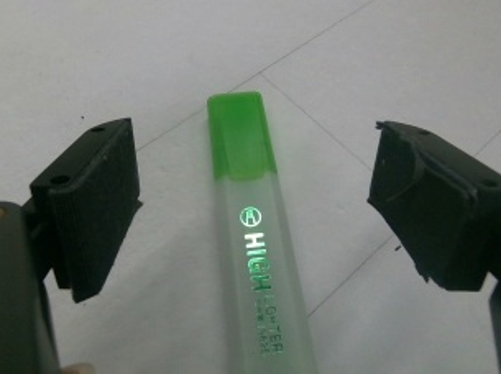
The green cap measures 2.3 cm across.
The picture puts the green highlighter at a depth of 10.8 cm.
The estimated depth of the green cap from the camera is 14.2 cm.
